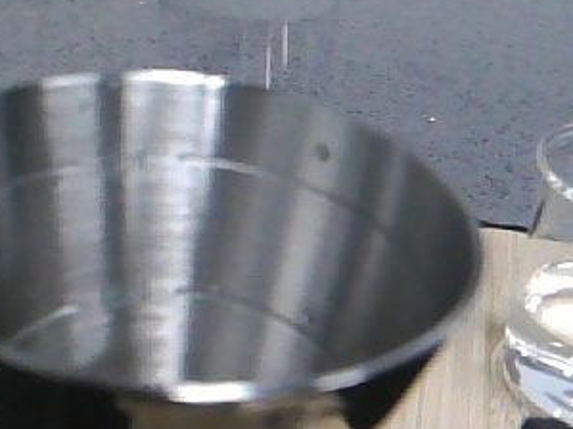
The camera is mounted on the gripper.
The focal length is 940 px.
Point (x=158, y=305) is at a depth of 11.9 centimeters.
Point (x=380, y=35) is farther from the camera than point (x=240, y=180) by 38.7 centimeters.
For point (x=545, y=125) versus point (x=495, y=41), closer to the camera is point (x=545, y=125).
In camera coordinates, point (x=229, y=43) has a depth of 47.5 centimeters.
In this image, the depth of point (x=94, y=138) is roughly 10.7 centimeters.
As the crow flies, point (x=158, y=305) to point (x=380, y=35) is 40.0 centimeters.
